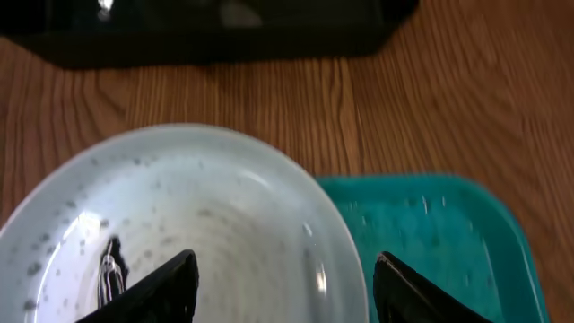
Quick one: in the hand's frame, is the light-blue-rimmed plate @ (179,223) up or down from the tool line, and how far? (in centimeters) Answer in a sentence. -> The gripper's vertical error to the light-blue-rimmed plate @ (179,223), expressed in its own frame, is 3.4 centimetres down.
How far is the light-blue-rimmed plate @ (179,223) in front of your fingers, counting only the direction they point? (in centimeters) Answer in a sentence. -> Ignoring sideways offset, the light-blue-rimmed plate @ (179,223) is ahead of the fingertips along the gripper's pointing direction by 6.8 centimetres.
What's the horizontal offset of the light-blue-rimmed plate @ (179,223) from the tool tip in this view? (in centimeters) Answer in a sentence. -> The arm's lateral step to align the jaws with the light-blue-rimmed plate @ (179,223) is 6.2 centimetres to the left.
